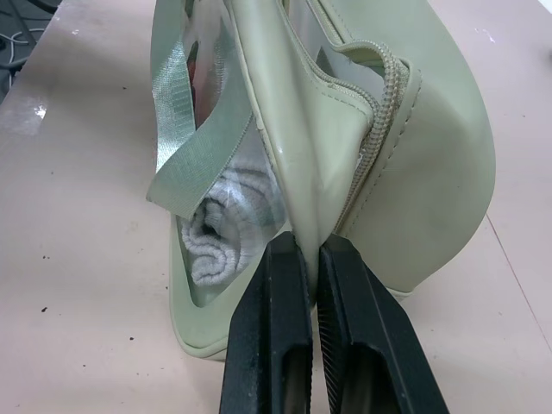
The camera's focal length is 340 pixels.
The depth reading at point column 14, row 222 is 0.19 meters.
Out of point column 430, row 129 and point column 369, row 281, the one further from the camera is point column 430, row 129.
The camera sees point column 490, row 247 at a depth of 0.25 meters.
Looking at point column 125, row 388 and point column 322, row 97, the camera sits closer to point column 322, row 97.
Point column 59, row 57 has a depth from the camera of 0.28 meters.
